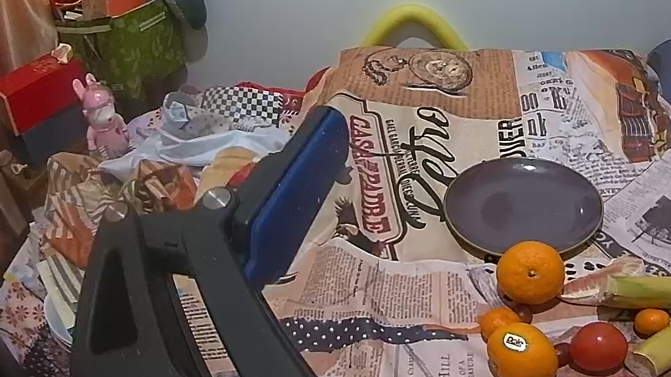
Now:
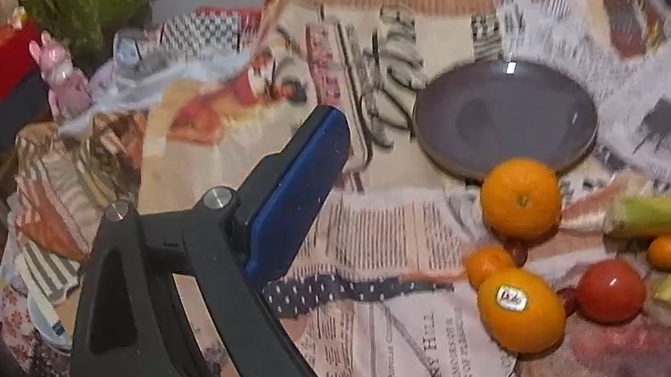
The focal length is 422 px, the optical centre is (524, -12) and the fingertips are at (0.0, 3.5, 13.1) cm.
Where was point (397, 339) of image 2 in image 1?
[417, 372]
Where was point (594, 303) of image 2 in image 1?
[583, 356]
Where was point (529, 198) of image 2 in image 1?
[537, 271]
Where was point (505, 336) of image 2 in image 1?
[507, 374]
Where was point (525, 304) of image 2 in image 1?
[525, 347]
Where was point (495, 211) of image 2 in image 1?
[508, 281]
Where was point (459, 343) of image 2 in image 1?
out of view
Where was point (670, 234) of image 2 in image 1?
[655, 307]
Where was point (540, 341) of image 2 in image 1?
out of view
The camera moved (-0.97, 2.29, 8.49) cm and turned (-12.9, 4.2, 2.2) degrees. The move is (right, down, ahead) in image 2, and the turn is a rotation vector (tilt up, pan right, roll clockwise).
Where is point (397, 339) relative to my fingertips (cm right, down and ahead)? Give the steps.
In image 1: (417, 372)
Lens distortion: too large to triangulate
Estimated depth ≈ 20.3 cm
Right of the camera ≈ -8.7 cm
Down from the camera ≈ 24.0 cm
Offset = (right, down, depth) - fingertips = (-8.7, 24.0, 20.3) - (0.0, 3.5, 13.1) = (-8.7, 20.5, 7.2) cm
Between the fingers? no
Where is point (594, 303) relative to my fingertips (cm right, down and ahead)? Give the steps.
In image 1: (583, 356)
Lens distortion: too large to triangulate
Estimated depth ≈ 22.2 cm
Right of the camera ≈ 4.7 cm
Down from the camera ≈ 21.1 cm
Offset = (right, down, depth) - fingertips = (4.7, 21.1, 22.2) - (0.0, 3.5, 13.1) = (4.7, 17.6, 9.1) cm
Between the fingers? no
